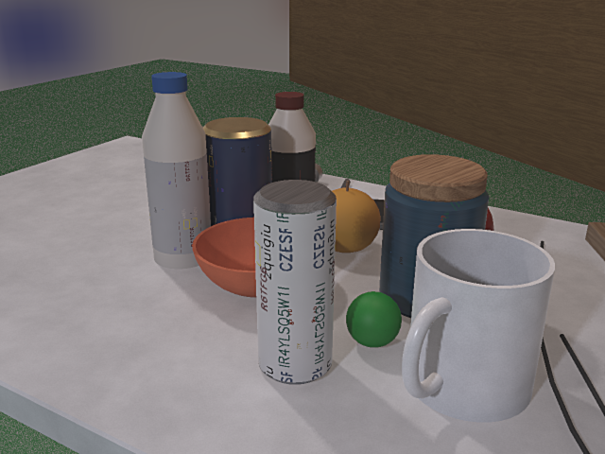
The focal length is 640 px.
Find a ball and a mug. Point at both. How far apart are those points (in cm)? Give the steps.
Ball: pixel (373, 319), depth ~ 46.3 cm
Mug: pixel (476, 323), depth ~ 38.3 cm
Offset in the image plane ~ 5.3 cm
Depth offset = 46.3 - 38.3 = 8.0 cm
Total distance = sqrt(offset in the image plane**2 + depth offset**2) = sqrt(5.3**2 + 8.0**2) = 9.6 cm
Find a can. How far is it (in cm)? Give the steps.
Position in the image: (295, 279)
Edge pixels: (294, 180), (294, 384)
Size in the image = 384 - 180 = 204 px
Real size ~ 13.9 cm
Depth = focal length * real size / size in the image = 640 * 13.9 / 204 = 43.6 cm
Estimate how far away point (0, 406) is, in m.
0.458
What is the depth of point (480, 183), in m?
0.482
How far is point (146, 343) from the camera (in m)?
0.490
